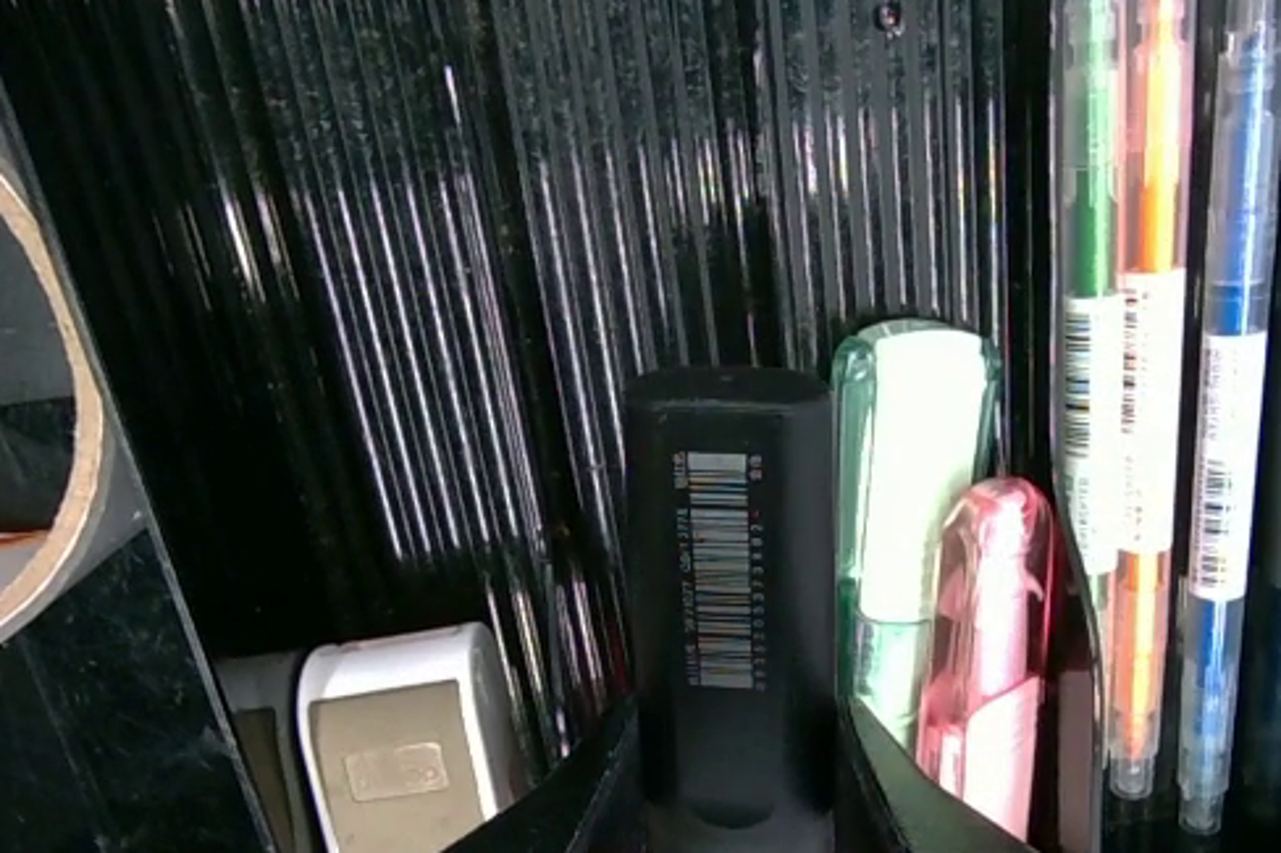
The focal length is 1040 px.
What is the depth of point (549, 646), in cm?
18.5
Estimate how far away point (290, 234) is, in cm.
15.5
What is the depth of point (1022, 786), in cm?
19.1
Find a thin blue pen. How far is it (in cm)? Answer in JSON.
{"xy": [1250, 64], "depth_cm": 15.3}
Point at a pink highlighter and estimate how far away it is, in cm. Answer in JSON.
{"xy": [977, 725], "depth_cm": 17.8}
